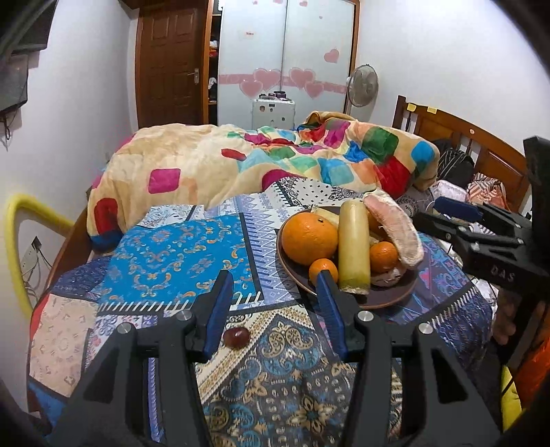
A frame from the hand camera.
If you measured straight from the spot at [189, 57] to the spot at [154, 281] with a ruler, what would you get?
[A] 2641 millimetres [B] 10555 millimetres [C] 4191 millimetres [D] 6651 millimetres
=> A
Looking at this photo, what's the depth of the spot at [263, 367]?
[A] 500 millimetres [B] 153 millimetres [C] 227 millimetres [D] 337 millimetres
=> B
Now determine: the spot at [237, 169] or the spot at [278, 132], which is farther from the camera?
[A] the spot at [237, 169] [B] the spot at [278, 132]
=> B
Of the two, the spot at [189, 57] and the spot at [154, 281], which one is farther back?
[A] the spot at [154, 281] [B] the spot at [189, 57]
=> B
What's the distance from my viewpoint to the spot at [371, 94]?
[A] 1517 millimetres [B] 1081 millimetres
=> A
